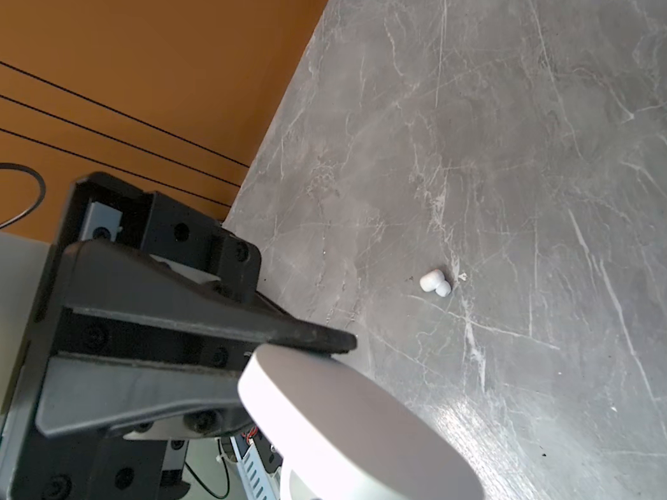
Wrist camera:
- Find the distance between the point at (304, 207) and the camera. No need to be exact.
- 53 cm or so.
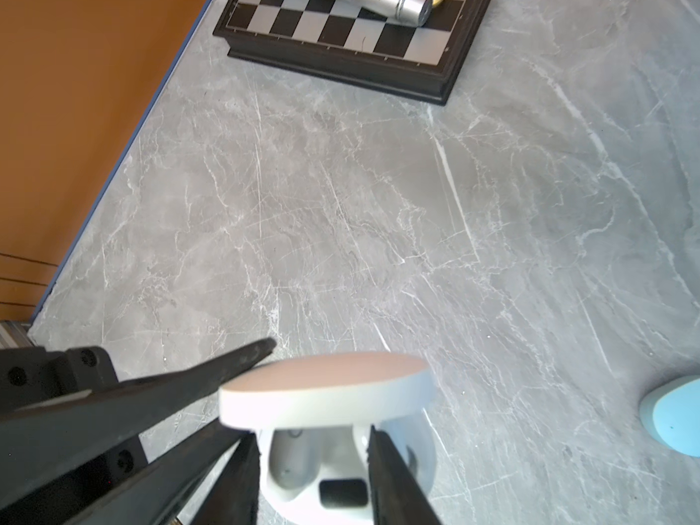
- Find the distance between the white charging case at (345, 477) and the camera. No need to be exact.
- 10 cm or so.
